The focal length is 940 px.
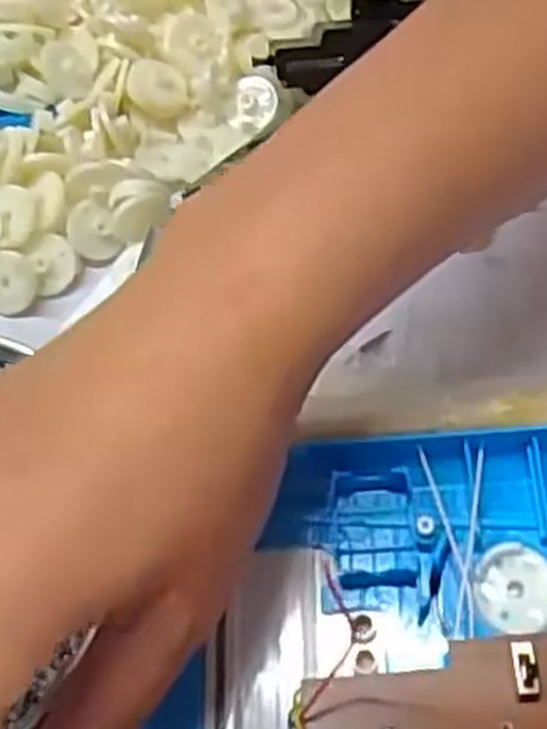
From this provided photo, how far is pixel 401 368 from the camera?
1.060ft

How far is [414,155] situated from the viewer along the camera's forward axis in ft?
0.72

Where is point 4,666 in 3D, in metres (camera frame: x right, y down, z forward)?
(-0.049, 0.054, 0.187)

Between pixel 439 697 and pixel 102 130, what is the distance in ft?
0.76

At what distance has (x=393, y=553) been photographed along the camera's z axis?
0.27 metres

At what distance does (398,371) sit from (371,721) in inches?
4.60

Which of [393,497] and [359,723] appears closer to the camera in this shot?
[359,723]

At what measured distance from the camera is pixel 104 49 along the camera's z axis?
0.37m

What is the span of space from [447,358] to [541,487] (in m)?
0.07

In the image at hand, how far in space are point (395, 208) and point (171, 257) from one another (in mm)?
54

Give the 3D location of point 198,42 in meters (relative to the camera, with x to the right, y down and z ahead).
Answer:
(-0.031, -0.133, 0.377)

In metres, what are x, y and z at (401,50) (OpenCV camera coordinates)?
(0.034, -0.084, 0.240)

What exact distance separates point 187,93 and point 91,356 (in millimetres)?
193

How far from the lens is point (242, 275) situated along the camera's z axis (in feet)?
0.70

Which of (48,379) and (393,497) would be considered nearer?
(48,379)

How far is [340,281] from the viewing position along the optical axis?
21.6cm

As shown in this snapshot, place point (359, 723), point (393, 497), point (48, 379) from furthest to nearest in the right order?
point (393, 497)
point (359, 723)
point (48, 379)

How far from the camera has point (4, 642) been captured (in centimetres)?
18.7

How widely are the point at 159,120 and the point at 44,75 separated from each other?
1.86 inches

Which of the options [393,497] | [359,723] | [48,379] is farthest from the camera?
[393,497]

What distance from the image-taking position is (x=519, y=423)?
0.27m

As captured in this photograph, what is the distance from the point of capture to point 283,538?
27.3cm
